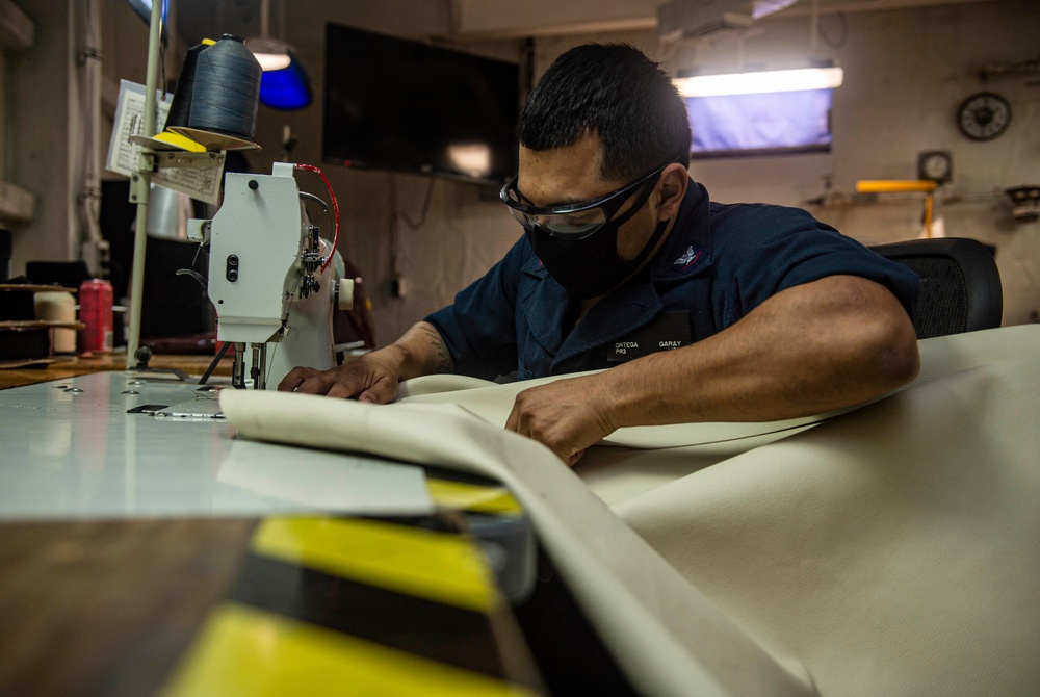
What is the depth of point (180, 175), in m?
1.745
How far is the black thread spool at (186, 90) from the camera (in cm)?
137.6
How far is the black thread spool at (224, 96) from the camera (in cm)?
126.9
